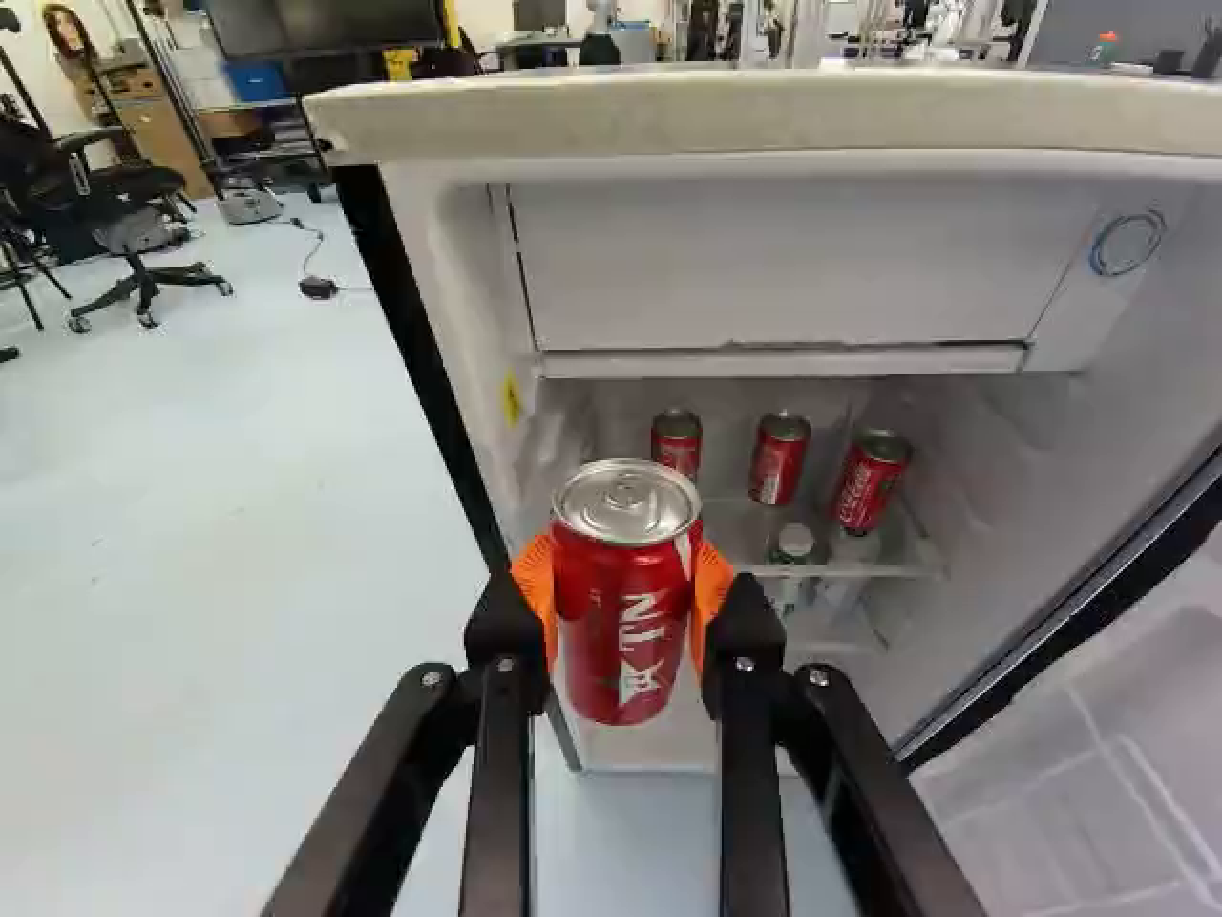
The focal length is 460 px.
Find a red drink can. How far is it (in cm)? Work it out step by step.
Location: (676, 430)
Endpoints: (652, 445), (699, 445)
Size in the image = 699 - 652 = 47 px
Real size ≈ 5.5 cm
Depth = focal length · real size / size in the image = 460 · 5.5 / 47 = 53.8 cm
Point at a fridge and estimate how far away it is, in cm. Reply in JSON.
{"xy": [961, 258], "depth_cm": 25.9}
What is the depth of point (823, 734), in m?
0.111
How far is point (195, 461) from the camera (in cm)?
126.5
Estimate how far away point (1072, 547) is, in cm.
33.2
